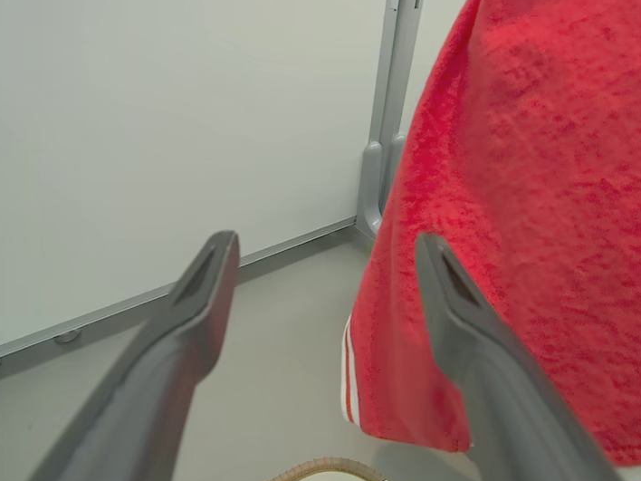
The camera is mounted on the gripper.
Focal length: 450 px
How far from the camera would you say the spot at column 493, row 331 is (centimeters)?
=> The spot at column 493, row 331 sits about 7.8 cm away.
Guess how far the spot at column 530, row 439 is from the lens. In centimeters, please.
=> Its depth is about 6.2 cm.
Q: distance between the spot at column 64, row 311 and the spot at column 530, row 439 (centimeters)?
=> approx 68.3 cm
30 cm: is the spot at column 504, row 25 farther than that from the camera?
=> Nope
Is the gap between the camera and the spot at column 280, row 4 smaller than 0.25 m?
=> Nope
